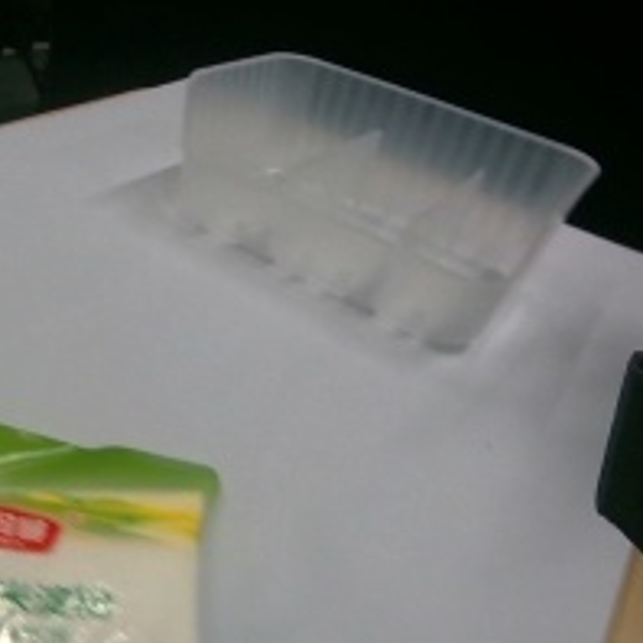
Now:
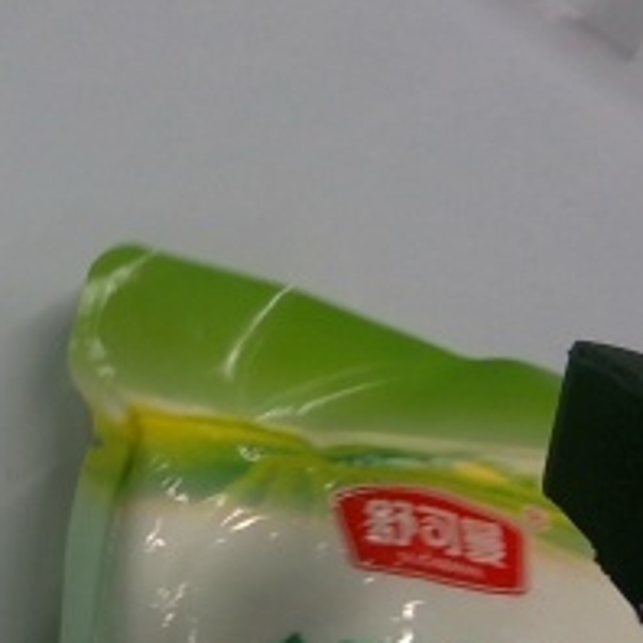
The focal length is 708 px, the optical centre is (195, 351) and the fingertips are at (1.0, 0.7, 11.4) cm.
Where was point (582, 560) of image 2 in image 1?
[99, 537]
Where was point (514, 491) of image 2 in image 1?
[64, 505]
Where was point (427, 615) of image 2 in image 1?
out of view
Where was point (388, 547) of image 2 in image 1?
out of view
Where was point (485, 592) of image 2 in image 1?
[23, 552]
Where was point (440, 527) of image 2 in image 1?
[2, 522]
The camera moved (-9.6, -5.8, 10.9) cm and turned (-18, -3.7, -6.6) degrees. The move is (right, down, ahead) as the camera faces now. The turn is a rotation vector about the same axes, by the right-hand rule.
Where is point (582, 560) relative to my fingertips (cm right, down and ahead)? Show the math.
Match in image 1: (99, 537)
Lens distortion: small
Corrected for the turn = (99, 537) rotated by (18, 3.7, 6.6) degrees = (140, 301)
Parallax in x = 140 - 582 = -442 px
Pixels from centre = 140 - 195 = -55 px
Depth = (focal length · move right - pixels from centre · move ahead) / parallax = (708 · (-9.6) - (-55) · 10.9) / (-442) = (-6796.8 - (-599.5)) / (-442) = -6197.3 / (-442) = 14.0 cm
Right of the camera = (x - centre x) · depth / focal length = (582 - 195) · 14.0 / 708 = 7.7 cm
Down from the camera = (y - centre y) · depth / focal length = (560 - 351) · 14.0 / 708 = 4.1 cm
From the fingertips = (right, down, depth) - fingertips = (7.7, 4.1, 14.0) - (1.0, 0.7, 11.4) = (6.7, 3.4, 2.6) cm
Would closing now pinch that exact spot? no
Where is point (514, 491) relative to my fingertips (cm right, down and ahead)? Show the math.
Match in image 1: (64, 505)
Lens distortion: small
Corrected for the turn = (64, 505) rotated by (18, 3.7, 6.6) degrees = (109, 267)
Parallax in x = 109 - 514 = -405 px
Pixels from centre = 109 - 195 = -86 px
Depth = (focal length · move right - pixels from centre · move ahead) / parallax = (708 · (-9.6) - (-86) · 10.9) / (-405) = (-6796.8 - (-937.4)) / (-405) = -5859.4 / (-405) = 14.5 cm
Right of the camera = (x - centre x) · depth / focal length = (514 - 195) · 14.5 / 708 = 6.5 cm
Down from the camera = (y - centre y) · depth / focal length = (491 - 351) · 14.5 / 708 = 2.9 cm
From the fingertips = (right, down, depth) - fingertips = (6.5, 2.9, 14.5) - (1.0, 0.7, 11.4) = (5.5, 2.2, 3.1) cm
Would closing now pinch that exact spot? no
